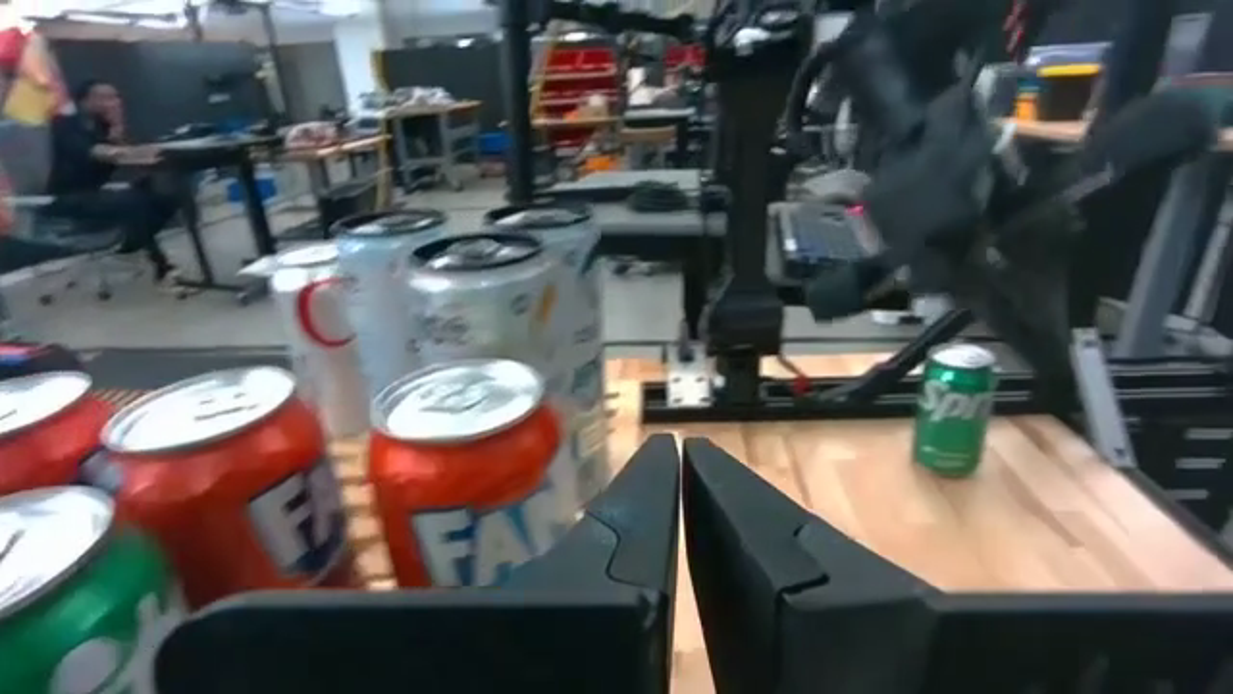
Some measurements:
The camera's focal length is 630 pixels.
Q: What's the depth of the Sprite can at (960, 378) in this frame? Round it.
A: 57 cm.
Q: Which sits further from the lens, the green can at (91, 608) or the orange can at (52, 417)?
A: The orange can.
